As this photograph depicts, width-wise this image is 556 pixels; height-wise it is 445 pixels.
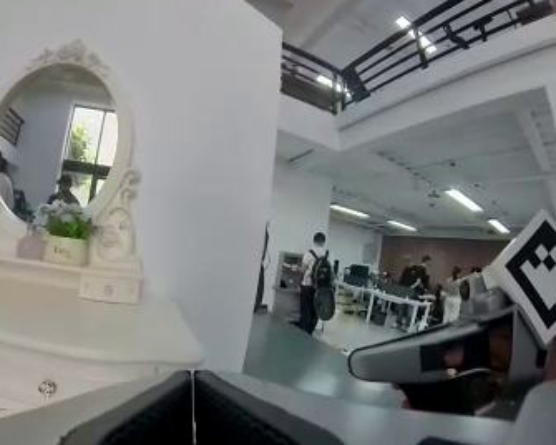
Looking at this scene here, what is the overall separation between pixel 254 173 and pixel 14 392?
97.3 centimetres

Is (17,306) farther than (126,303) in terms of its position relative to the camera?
No

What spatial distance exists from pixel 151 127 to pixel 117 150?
15.7 cm

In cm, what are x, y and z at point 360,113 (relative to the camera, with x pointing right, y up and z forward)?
(98.8, 123.5, 289.9)

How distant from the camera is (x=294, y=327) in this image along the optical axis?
11.252ft

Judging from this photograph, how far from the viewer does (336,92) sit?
344.9cm

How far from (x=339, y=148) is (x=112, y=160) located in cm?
299.7

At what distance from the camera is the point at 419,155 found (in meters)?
3.384

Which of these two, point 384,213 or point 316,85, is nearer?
point 316,85

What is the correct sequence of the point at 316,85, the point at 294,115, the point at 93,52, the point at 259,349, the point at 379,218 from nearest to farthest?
the point at 93,52, the point at 259,349, the point at 294,115, the point at 316,85, the point at 379,218

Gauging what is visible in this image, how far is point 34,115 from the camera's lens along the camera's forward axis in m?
0.556

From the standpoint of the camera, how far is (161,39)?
77.2 centimetres

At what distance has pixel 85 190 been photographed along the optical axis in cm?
64.0

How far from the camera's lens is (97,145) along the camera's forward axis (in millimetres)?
669

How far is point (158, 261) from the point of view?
76.0cm

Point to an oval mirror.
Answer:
[60,140]

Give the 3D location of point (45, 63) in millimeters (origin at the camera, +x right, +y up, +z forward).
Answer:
(-714, 578, 531)

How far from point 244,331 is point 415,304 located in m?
4.644
